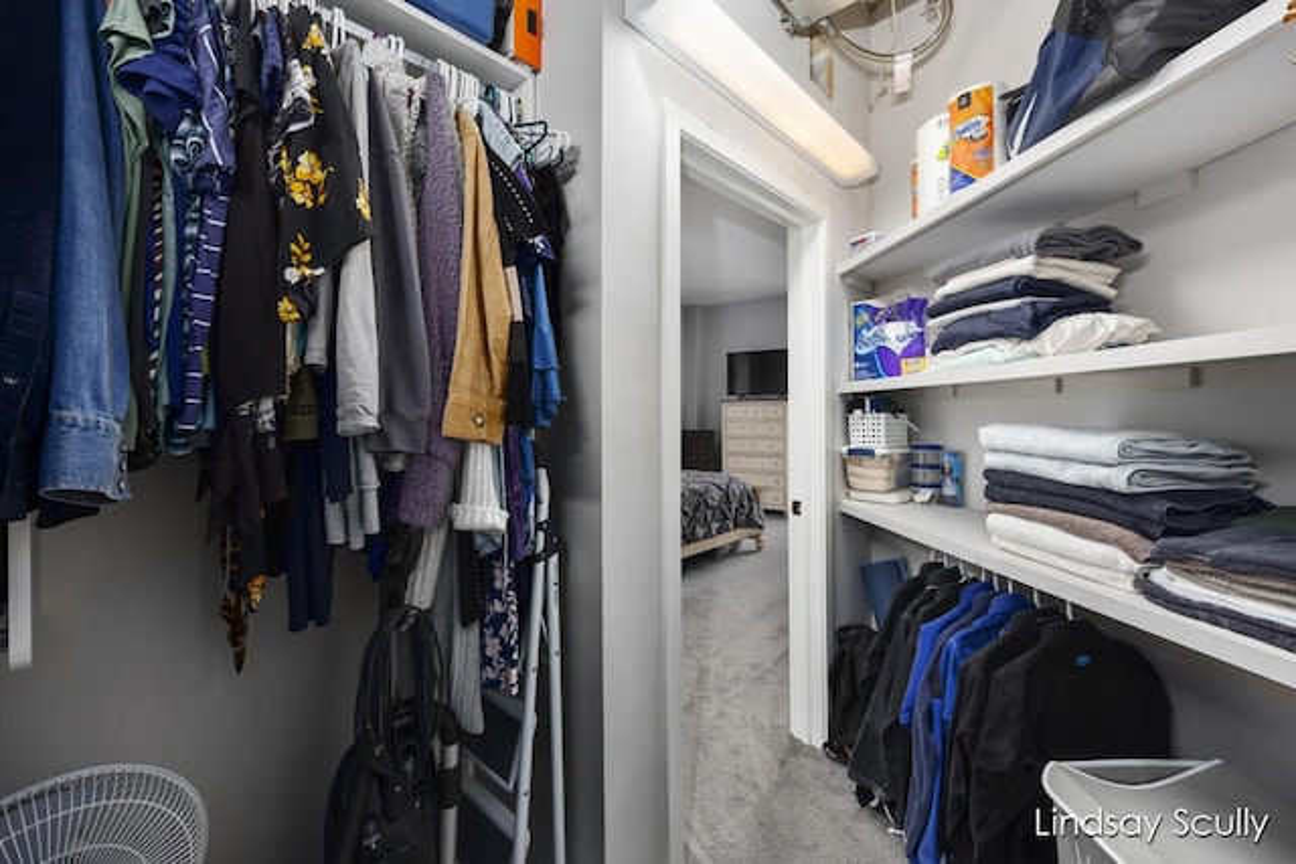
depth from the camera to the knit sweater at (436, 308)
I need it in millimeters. 944 millimeters.
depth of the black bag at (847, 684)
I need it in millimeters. 1652 millimeters.
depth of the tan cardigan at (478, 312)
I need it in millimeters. 960 millimeters.
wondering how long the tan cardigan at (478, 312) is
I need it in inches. 21.1 inches.
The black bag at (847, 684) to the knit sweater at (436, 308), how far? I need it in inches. 57.4 inches.
